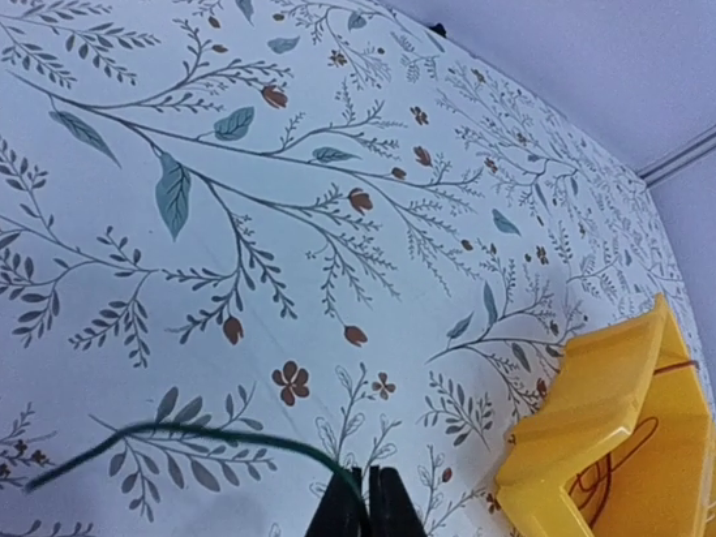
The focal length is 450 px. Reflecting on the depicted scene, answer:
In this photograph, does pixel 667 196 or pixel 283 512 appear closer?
pixel 283 512

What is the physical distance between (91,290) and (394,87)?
0.242 m

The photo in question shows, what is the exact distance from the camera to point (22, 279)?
0.125m

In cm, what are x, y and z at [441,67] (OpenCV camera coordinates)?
(7.3, -17.6, 35.7)

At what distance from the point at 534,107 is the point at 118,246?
456 mm

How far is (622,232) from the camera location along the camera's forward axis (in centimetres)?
48.1

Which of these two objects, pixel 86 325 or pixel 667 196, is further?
pixel 667 196

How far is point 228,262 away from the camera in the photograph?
0.176 metres

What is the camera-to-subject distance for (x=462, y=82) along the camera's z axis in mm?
367

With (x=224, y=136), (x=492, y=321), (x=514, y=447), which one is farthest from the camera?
(x=492, y=321)

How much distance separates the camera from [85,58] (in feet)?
0.548

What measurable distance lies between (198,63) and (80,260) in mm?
124

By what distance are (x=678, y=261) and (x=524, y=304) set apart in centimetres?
59.6

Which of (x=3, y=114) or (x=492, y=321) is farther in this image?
(x=492, y=321)

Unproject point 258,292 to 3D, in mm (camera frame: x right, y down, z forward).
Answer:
(-41, 10, 179)

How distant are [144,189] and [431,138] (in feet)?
0.656

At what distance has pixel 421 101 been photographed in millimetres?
313

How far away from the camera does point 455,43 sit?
43.6 centimetres

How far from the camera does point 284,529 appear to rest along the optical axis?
145 mm

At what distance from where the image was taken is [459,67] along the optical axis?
37.9 centimetres

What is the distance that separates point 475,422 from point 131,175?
20.3 cm

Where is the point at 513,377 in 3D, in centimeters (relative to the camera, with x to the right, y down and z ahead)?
(9.3, 6.5, 25.0)

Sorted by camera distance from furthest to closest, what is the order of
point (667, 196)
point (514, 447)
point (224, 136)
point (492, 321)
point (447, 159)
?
point (667, 196), point (447, 159), point (492, 321), point (514, 447), point (224, 136)
